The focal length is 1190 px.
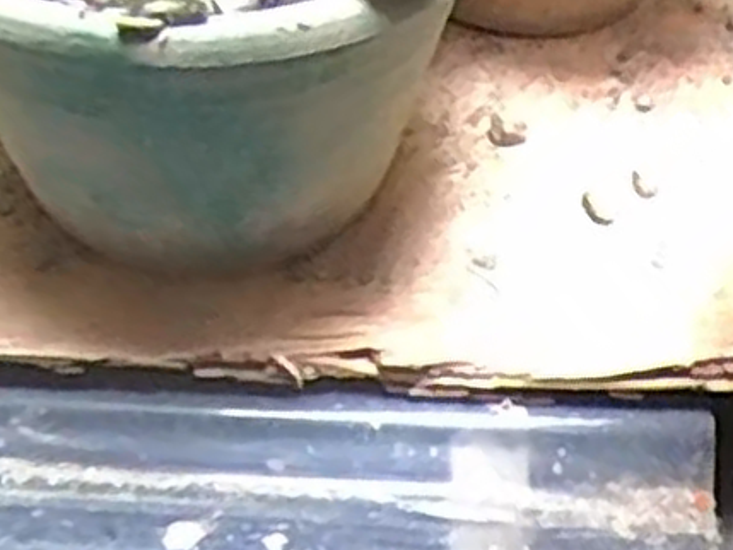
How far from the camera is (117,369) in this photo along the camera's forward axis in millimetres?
512

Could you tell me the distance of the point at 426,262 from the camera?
54.1 cm

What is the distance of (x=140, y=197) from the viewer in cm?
48.5

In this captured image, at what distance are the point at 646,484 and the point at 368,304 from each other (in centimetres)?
14.1

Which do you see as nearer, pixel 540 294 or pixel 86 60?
pixel 86 60

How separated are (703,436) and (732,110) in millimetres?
211

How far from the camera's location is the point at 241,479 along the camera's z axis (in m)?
0.49

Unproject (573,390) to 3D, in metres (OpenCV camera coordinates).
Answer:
(0.087, 0.049, 0.499)

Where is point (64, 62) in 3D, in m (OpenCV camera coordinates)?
(-0.098, -0.070, 0.396)

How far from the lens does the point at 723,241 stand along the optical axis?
547 millimetres

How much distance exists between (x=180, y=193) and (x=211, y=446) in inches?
4.19

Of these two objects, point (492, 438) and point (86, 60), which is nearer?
point (86, 60)

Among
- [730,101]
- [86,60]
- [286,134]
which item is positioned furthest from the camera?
[730,101]

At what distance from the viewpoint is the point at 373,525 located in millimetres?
476

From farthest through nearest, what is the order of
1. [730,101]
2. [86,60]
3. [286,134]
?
[730,101] → [286,134] → [86,60]

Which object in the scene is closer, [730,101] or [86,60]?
[86,60]

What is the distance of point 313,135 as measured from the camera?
464 mm

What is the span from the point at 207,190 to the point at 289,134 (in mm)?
46

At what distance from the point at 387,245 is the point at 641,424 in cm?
14.2

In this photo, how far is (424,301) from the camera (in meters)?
0.52

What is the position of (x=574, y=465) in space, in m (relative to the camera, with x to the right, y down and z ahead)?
(0.088, 0.080, 0.498)

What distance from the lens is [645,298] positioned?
52.3 centimetres

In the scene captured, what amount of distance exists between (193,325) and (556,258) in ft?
0.54
